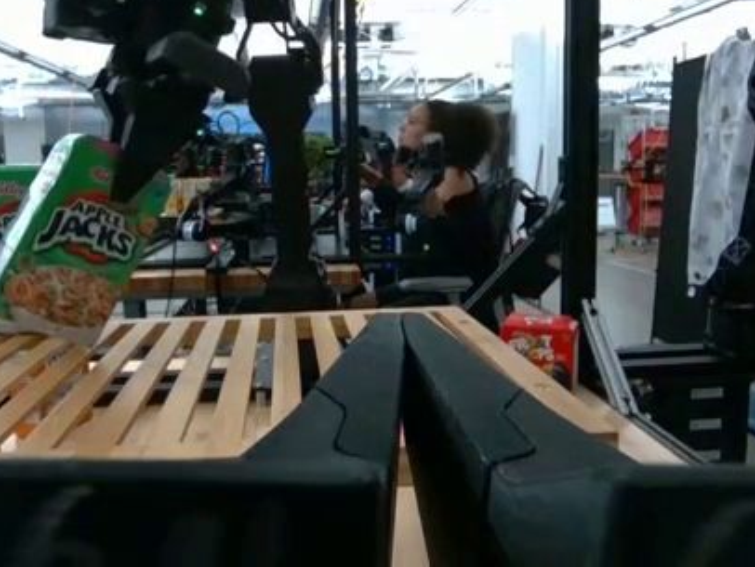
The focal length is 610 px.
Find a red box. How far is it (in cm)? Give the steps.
Location: (542, 335)
Edges: (514, 313), (577, 359)
Size in pixels = √((577 − 514)² + (359 − 313)²) = 78 px
Physical size ≈ 7.7 cm
Distance from the camera = focal length × physical size ÷ size in pixels = 610 × 7.7 ÷ 78 = 60.2 cm
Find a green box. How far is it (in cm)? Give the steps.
Location: (51, 287)
Edges: (23, 332), (113, 177)
Size in pixels = √((113 − 23)² + (332 − 177)²) = 179 px
Physical size ≈ 11.6 cm
Distance from the camera = focal length × physical size ÷ size in pixels = 610 × 11.6 ÷ 179 = 39.5 cm
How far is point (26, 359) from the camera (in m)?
0.37
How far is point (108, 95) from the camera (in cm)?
42.8
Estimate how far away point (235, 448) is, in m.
0.26
